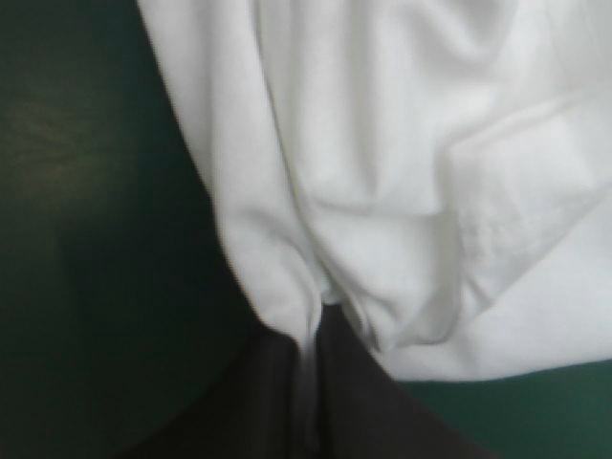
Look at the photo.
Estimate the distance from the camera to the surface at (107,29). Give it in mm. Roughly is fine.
92mm.
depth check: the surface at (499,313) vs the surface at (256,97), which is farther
The surface at (499,313).
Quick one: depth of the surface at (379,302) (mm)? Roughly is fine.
114mm.
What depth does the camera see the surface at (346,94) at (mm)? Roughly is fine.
104mm.
